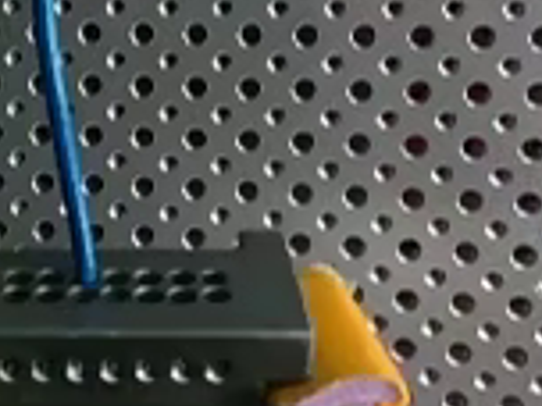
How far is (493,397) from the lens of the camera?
1.424 feet

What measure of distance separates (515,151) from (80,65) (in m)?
0.161

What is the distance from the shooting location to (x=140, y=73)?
401 millimetres

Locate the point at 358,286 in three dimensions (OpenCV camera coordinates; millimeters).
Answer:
(33, 32, 424)

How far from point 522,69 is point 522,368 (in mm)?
115

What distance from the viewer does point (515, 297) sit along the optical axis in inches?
16.62

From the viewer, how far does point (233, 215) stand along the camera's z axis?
1.367ft

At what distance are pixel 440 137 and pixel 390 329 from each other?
0.256 ft

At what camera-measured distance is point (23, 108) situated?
0.407m

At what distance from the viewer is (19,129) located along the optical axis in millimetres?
408

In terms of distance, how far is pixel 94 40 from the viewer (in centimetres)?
39.9

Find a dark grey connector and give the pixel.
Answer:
(115, 308)

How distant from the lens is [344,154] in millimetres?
407

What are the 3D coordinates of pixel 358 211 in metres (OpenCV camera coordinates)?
(0.032, 0.003, 0.414)
